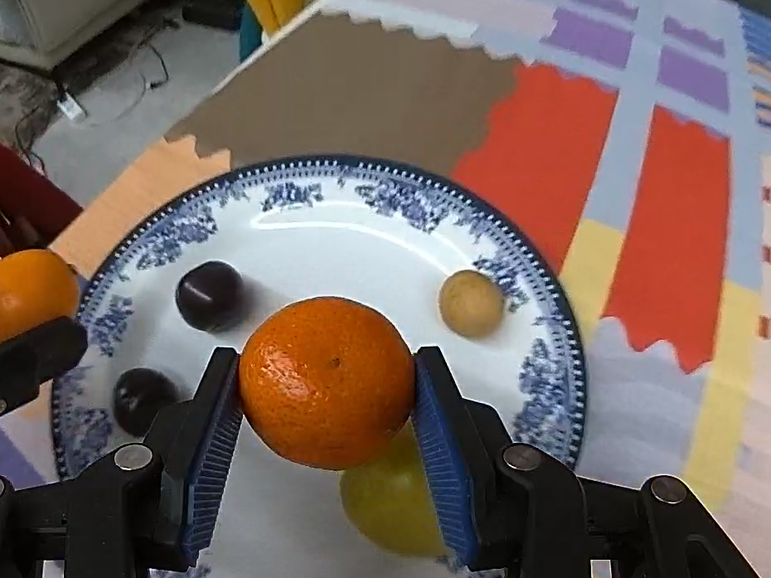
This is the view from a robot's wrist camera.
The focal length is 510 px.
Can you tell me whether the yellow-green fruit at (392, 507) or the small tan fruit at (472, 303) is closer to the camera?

The yellow-green fruit.

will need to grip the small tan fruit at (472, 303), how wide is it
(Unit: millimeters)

28 millimeters.

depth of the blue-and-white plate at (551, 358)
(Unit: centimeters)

18.1 centimeters.

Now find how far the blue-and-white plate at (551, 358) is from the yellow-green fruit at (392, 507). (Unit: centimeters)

9.2 centimeters.

